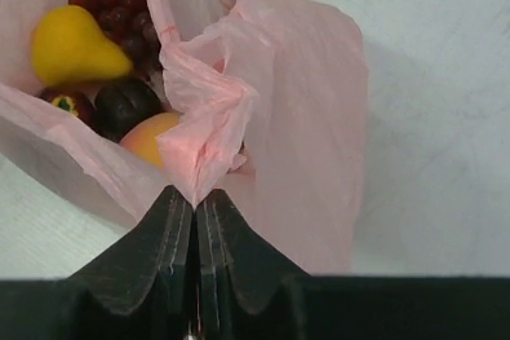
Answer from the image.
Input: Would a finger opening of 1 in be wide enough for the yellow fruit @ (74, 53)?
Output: No
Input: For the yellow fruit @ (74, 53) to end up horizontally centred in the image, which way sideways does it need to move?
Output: Right
